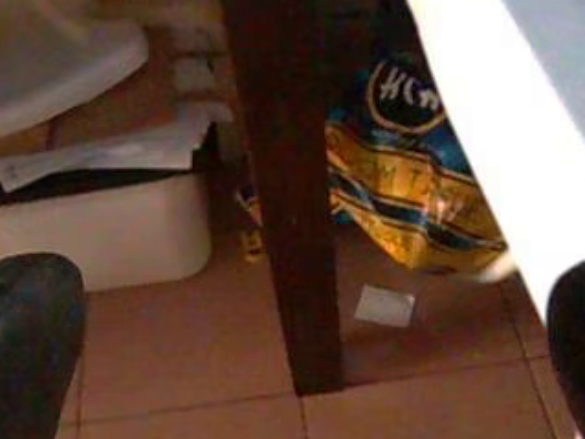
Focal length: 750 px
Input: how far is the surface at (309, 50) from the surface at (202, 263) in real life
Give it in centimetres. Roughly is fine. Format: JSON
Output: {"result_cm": 57}
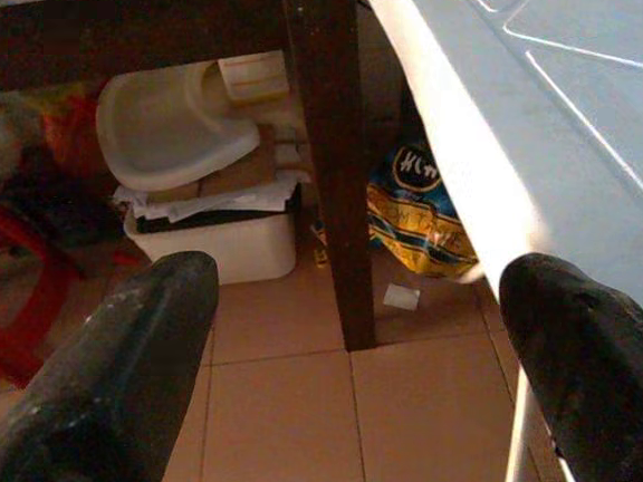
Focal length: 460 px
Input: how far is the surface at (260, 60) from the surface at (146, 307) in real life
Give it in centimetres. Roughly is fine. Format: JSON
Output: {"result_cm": 92}
